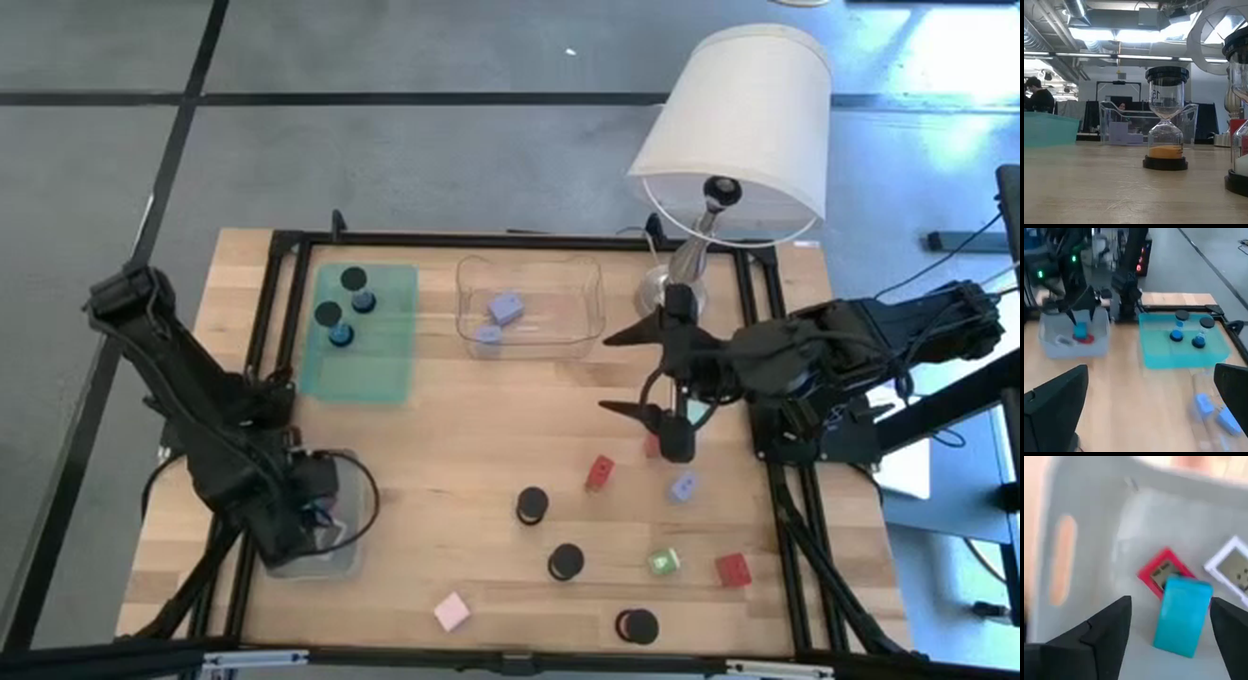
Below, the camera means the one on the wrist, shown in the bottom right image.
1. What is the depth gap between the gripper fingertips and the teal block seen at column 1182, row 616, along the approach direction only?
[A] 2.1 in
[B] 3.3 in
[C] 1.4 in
C
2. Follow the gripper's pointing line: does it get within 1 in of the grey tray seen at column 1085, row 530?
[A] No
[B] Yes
A
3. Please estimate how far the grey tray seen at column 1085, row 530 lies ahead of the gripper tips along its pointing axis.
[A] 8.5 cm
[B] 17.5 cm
A
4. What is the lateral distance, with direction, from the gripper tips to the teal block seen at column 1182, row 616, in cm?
1.3 cm right
